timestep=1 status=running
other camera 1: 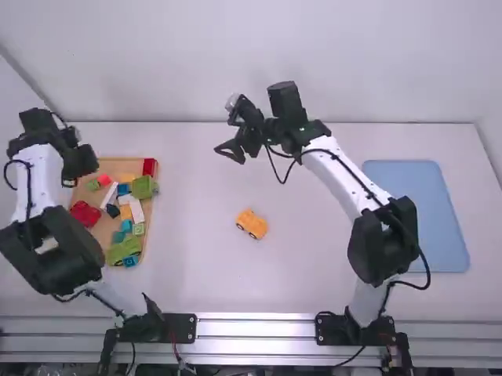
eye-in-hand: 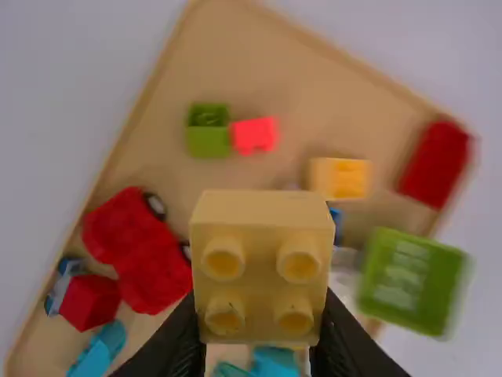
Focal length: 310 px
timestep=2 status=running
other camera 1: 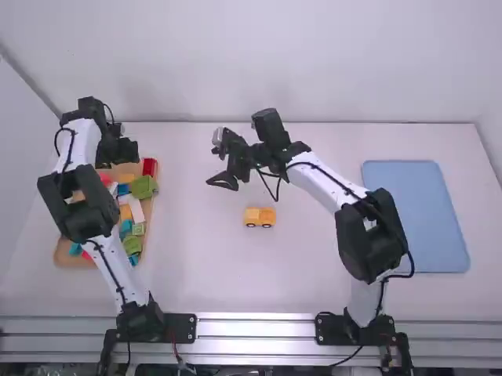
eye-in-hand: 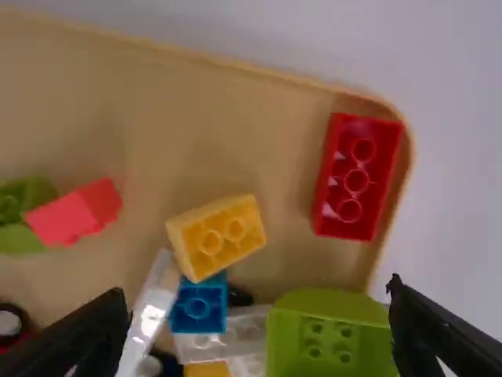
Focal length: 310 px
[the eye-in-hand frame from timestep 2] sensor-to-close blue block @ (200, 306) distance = 17.4 centimeters
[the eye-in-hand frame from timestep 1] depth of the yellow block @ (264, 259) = 6.7 centimeters
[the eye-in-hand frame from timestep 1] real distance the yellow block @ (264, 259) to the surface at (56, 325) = 27.9 centimeters
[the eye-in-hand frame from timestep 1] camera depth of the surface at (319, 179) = 23.1 centimeters
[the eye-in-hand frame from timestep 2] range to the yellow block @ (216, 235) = 16.5 centimeters
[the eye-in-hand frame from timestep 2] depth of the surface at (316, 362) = 17.7 centimeters
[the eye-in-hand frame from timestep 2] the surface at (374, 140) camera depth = 15.3 centimeters
